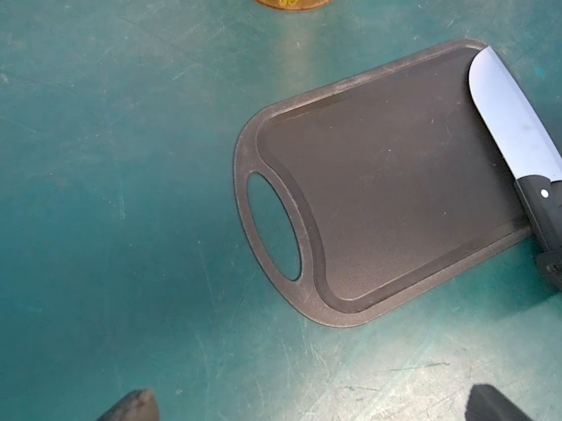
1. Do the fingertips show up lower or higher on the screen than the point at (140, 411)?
higher
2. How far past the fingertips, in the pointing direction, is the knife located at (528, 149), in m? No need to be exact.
0.24 meters
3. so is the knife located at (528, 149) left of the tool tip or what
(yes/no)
no
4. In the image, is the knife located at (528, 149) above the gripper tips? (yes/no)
yes
